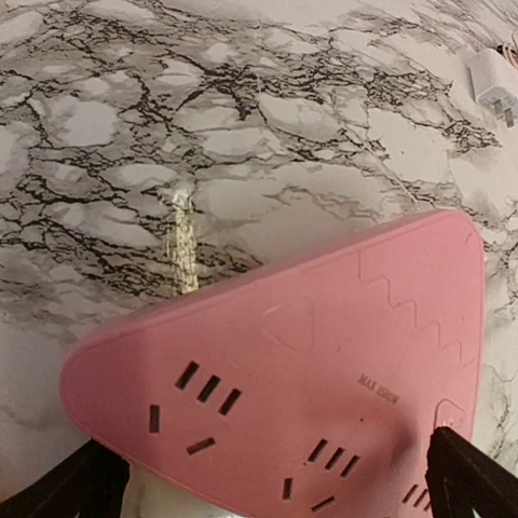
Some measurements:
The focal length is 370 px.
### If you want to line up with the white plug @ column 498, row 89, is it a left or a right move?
Going by the photo, right.

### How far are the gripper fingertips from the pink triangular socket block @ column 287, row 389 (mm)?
approx 24 millimetres

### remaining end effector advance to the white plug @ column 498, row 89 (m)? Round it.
Something like 0.17 metres.

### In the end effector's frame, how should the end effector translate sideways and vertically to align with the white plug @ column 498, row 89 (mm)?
Move 154 millimetres to the right and 115 millimetres up.

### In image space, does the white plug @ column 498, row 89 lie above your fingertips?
Yes.

